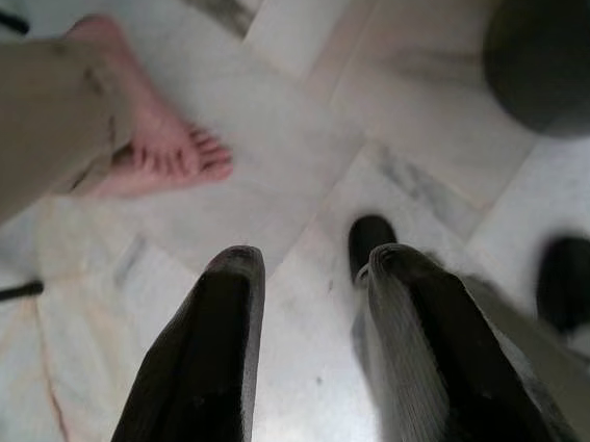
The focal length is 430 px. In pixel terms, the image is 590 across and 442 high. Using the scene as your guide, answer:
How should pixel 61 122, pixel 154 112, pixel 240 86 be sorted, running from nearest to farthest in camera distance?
pixel 61 122, pixel 154 112, pixel 240 86

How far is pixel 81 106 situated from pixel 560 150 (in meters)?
0.61

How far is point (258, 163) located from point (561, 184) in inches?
17.21

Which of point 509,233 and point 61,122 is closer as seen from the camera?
point 61,122

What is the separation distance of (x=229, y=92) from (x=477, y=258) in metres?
0.45

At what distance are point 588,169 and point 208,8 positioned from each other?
60.1 cm

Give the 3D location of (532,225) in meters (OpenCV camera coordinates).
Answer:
(0.339, 0.006, 0.608)

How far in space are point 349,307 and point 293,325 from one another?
3.52 inches

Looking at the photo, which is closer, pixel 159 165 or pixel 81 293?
pixel 159 165

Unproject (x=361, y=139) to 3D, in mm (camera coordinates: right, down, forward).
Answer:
(98, -120, 630)

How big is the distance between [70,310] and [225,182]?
35.1cm

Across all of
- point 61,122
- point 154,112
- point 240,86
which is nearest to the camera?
point 61,122

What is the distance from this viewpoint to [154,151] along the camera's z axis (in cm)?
59.3

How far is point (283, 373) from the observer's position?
0.65 m

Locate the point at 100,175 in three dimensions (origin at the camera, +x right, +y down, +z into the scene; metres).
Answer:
(-0.258, -0.060, 0.551)

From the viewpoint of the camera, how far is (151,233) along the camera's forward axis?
674mm

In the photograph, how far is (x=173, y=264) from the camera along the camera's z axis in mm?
672

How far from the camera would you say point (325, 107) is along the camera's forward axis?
634 mm

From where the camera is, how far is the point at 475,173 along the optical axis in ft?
2.02

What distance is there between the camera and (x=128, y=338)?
69.2 centimetres

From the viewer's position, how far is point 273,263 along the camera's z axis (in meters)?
0.65

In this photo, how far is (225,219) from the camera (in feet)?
2.15

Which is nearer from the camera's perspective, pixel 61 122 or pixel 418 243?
pixel 61 122
